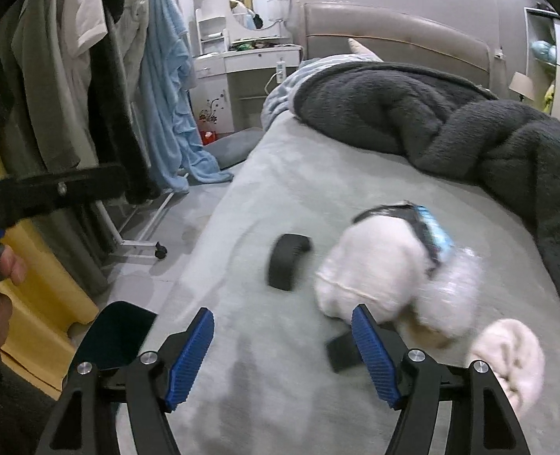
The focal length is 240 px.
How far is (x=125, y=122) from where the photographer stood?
1.558 ft

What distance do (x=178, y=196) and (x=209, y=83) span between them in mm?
841

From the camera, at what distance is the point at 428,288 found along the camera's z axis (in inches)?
4.33

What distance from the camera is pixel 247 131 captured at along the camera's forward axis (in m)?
1.523

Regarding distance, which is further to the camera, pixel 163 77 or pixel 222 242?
pixel 163 77

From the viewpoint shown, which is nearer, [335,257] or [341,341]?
[341,341]

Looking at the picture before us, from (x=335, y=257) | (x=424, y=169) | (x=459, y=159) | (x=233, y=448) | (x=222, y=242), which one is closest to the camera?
(x=233, y=448)

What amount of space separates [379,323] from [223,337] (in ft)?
0.326

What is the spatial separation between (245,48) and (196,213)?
3.977 feet

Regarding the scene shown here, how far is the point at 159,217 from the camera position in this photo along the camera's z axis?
1034 millimetres

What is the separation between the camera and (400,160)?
0.342 meters

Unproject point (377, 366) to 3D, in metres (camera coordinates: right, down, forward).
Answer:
(0.037, 0.052, 0.074)

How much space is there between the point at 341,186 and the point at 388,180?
0.071 m

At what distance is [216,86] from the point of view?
4.541 feet

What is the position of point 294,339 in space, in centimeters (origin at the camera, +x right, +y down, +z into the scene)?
(0.9, 7.1, 14.1)

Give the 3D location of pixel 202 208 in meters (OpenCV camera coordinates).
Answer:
(-0.353, -0.090, 1.058)

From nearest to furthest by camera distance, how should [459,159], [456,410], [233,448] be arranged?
[456,410], [233,448], [459,159]

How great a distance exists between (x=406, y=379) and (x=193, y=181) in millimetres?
1317

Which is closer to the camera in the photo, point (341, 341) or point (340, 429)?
point (340, 429)

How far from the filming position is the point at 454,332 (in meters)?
0.098

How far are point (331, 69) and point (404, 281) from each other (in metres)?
0.452

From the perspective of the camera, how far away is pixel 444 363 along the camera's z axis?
0.111 meters

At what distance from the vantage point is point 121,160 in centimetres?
51.5
